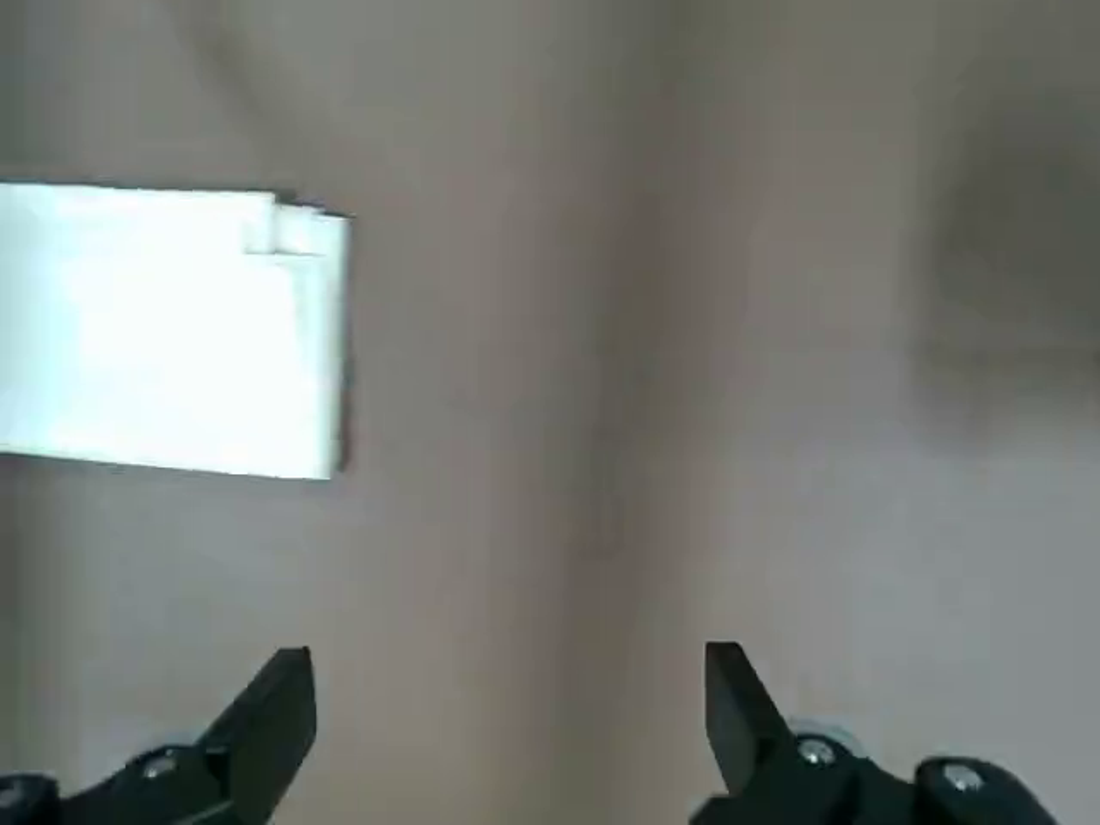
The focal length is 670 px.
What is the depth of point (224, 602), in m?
0.661
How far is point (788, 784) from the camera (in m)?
0.089
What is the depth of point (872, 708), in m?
0.631
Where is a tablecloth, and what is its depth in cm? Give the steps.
Location: (162, 327)
Edges: (165, 467), (176, 190)
Size in pixels = √((176 - 165)² + (467 - 190)²) = 277 px
Real size ≈ 26.2 cm
Depth = focal length × real size / size in pixels = 670 × 26.2 / 277 = 63.4 cm
